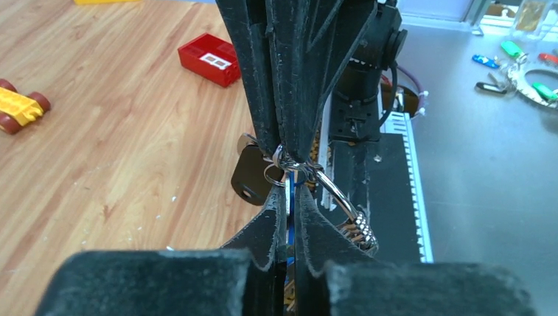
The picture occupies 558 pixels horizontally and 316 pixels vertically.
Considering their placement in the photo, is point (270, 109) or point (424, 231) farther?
point (424, 231)

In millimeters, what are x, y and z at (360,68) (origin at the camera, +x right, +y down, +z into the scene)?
(111, -121, 423)

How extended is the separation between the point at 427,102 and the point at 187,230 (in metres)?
0.393

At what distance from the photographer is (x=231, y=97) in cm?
48.5

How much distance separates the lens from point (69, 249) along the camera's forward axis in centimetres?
33.2

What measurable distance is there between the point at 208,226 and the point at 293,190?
24.0cm

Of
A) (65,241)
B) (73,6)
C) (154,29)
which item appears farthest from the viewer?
(73,6)

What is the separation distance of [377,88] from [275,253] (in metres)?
0.434

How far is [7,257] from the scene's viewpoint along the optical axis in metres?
0.325

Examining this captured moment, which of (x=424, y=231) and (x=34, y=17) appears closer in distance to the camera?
(x=424, y=231)

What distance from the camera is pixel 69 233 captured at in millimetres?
342

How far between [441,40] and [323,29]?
2.015ft

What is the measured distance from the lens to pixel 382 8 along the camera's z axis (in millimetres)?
365

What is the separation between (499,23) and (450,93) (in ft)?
1.017

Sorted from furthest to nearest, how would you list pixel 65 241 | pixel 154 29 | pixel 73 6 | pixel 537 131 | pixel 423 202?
pixel 73 6, pixel 154 29, pixel 537 131, pixel 423 202, pixel 65 241

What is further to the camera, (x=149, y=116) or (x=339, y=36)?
(x=149, y=116)

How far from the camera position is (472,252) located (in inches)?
13.01

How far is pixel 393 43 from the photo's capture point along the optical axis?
38.3 cm

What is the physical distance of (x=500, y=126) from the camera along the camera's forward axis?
455 millimetres

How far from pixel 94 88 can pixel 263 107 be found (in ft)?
1.576

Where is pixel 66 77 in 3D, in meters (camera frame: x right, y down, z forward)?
(-0.331, -0.125, 0.508)

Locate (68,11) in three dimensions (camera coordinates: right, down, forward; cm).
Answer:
(-41.5, -28.9, 64.0)

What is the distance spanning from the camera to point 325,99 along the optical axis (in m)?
0.124
